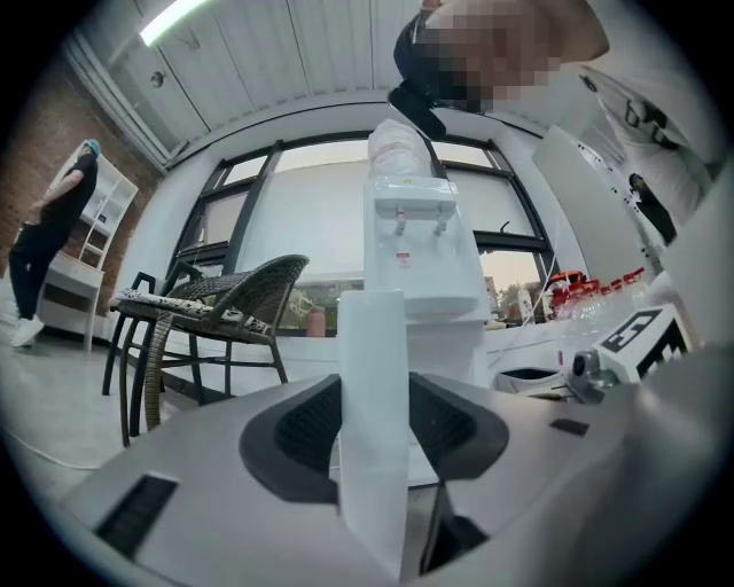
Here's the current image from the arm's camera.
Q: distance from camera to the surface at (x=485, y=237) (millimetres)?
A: around 1078 mm
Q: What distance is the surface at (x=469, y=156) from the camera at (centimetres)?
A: around 147.0 cm
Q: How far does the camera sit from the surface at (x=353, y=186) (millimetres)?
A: around 1323 mm
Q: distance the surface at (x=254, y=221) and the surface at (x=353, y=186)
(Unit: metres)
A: around 0.921 m
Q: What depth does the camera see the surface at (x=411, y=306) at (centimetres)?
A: around 33.9 cm
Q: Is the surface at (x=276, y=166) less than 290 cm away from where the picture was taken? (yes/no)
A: yes
